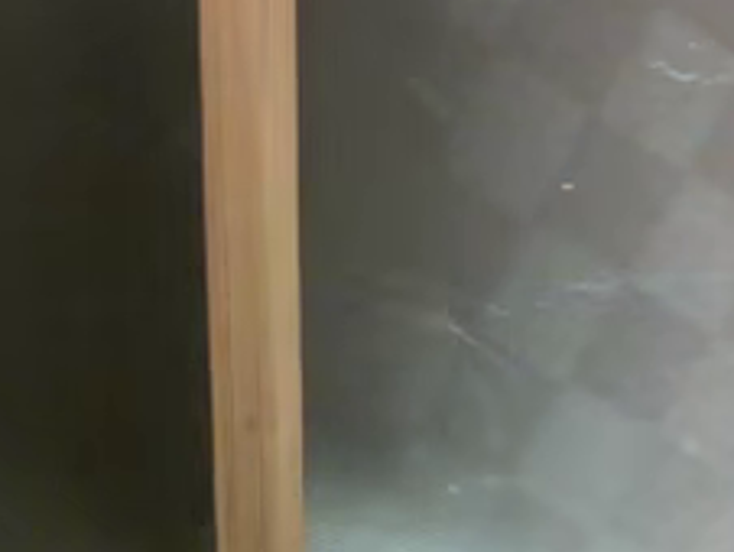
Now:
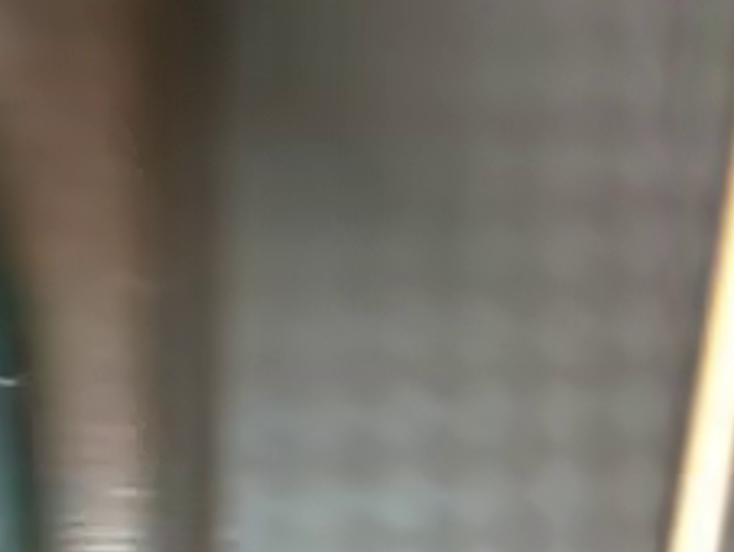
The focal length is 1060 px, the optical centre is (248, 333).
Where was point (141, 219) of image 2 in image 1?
out of view
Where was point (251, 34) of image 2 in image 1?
out of view
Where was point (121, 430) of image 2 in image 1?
out of view
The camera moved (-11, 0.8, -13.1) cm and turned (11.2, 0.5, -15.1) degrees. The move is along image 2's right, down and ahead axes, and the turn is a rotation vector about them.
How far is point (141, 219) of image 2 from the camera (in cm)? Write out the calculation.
In image 1: out of view, so can't triangulate
Estimated depth ≈ 21.4 cm
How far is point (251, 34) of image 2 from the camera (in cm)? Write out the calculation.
In image 1: out of view, so can't triangulate
Estimated depth ≈ 21.4 cm
